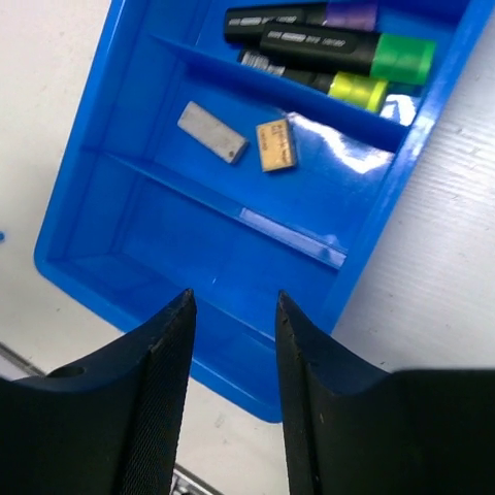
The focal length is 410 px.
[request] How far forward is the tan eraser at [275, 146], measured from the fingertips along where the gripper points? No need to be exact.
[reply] Approximately 15 cm
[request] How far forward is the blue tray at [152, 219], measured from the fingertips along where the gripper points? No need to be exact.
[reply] Approximately 15 cm
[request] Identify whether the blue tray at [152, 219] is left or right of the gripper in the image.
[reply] Left
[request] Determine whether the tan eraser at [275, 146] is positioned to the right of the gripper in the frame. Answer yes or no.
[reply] Yes
